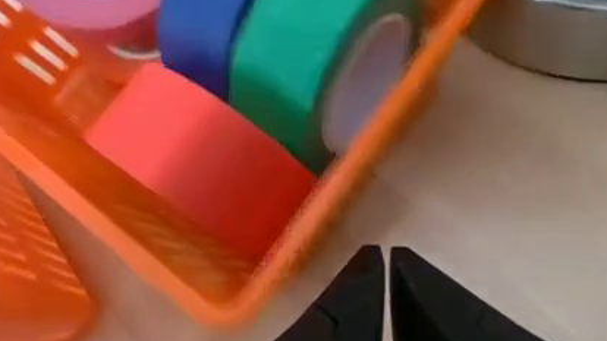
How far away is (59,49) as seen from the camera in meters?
0.178

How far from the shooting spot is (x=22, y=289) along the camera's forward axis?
0.395 feet

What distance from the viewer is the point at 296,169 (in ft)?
0.373

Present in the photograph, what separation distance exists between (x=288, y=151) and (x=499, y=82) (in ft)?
0.287

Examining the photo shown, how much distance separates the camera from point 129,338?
158 mm

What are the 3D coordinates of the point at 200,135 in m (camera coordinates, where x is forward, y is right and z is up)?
(0.108, -0.023, 0.008)

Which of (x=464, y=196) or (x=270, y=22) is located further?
(x=464, y=196)

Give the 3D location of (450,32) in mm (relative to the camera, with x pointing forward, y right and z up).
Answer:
(99, 31, 29)

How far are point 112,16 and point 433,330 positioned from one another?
11.3 centimetres

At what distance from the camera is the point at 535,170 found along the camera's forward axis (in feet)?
0.478

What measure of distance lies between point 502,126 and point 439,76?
1.11 inches

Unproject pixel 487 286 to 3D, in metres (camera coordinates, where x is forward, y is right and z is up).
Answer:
(0.137, 0.055, -0.035)

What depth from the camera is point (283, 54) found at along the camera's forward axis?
109 mm

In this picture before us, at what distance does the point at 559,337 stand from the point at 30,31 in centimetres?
19.5

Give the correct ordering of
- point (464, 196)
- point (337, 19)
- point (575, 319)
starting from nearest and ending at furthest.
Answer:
point (337, 19) → point (575, 319) → point (464, 196)

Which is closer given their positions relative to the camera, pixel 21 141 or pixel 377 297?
pixel 377 297

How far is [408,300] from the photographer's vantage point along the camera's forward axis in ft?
0.275

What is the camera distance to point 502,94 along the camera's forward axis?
157 mm

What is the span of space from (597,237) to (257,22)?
115 millimetres

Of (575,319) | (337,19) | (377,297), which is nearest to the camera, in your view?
(377,297)

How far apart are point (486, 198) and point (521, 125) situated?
2.8 cm

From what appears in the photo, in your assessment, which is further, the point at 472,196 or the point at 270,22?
the point at 472,196

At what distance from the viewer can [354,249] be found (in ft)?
0.494
